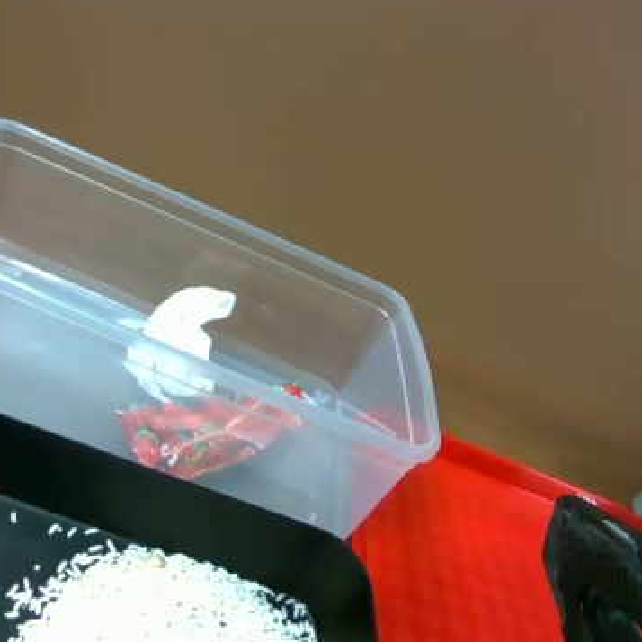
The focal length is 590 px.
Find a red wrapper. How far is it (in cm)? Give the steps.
Pixel: (204, 432)
Opposite edges: (129, 445), (299, 427)
Apparent span = √((299 - 129)² + (445 - 427)²) = 171 px
Physical span ≈ 8.3 cm
Depth = focal length · physical span / apparent span = 590 · 8.3 / 171 = 28.6 cm
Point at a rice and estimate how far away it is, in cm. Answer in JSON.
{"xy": [160, 597], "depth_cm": 26.4}
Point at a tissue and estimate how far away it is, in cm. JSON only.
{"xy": [186, 328], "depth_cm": 37.5}
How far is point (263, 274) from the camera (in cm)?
41.7
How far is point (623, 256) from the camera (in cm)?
58.4
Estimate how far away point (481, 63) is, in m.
0.516
